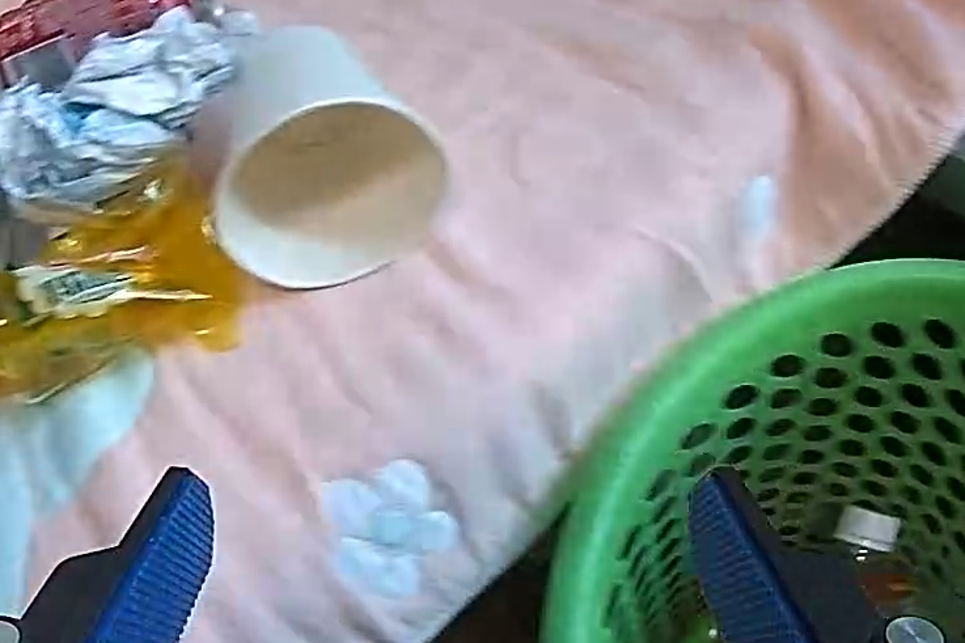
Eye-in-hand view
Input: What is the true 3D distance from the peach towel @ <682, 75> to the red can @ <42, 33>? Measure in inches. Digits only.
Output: 11.3
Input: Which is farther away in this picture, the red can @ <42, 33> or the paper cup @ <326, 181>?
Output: red can
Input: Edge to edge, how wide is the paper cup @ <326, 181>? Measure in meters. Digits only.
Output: 0.081
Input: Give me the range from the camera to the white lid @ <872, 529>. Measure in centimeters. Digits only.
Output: 31.9
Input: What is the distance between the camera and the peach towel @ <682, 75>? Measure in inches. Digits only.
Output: 11.9
